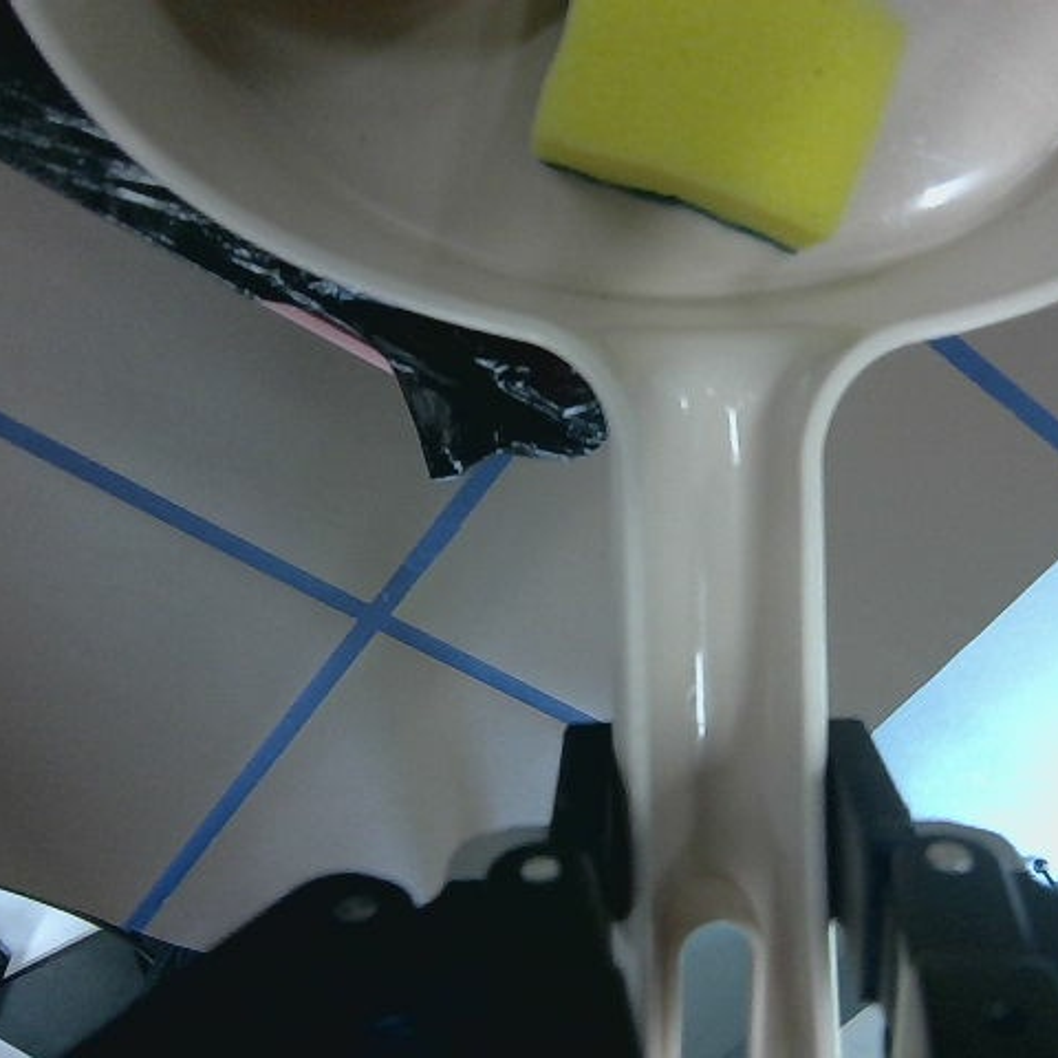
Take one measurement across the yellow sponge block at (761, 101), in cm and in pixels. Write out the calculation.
Real size ≈ 5.7 cm
Edge pixels: (562, 35), (876, 140)
Apparent size = sqrt((876 - 562)^2 + (140 - 35)^2) = 331 px
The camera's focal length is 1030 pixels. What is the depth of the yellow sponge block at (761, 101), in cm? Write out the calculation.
Depth = focal length * real size / apparent size = 1030 * 5.7 / 331 = 17.7 cm
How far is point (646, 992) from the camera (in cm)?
14.1
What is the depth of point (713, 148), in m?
0.179
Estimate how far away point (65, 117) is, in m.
0.241
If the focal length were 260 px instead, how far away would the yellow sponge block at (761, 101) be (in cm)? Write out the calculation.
Depth = focal length * real size / apparent size = 260 * 5.7 / 331 = 4.5 cm
